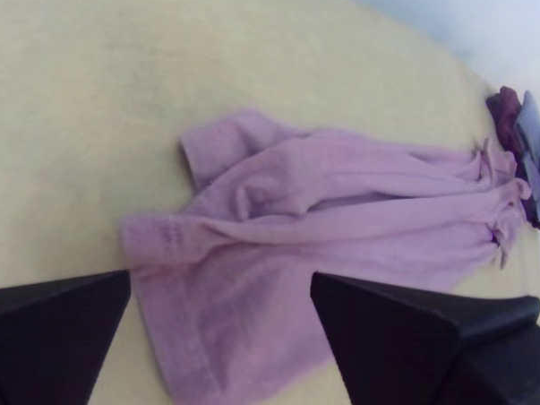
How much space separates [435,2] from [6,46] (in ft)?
1.977

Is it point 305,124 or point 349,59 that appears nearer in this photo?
point 305,124

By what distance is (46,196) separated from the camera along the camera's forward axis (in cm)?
12.9

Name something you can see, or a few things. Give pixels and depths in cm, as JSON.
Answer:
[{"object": "shirt", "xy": [385, 213], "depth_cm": 22.8}]

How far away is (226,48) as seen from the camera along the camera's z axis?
209mm

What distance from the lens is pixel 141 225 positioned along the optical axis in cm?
14.6

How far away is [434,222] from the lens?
27.0cm

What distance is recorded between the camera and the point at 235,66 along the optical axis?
209 millimetres

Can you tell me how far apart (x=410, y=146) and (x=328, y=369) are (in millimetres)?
223

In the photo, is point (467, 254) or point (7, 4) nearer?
point (7, 4)

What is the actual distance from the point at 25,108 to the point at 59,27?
6.9cm

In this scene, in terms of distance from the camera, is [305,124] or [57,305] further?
[305,124]

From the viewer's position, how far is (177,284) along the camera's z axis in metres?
0.154

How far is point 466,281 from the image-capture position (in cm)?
30.4

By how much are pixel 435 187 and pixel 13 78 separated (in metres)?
0.354

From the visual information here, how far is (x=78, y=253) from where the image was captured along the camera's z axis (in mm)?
132

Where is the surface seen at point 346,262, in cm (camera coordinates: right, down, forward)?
(5.5, 4.2, 21.2)

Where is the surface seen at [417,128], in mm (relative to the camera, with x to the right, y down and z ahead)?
(169, -81, 314)
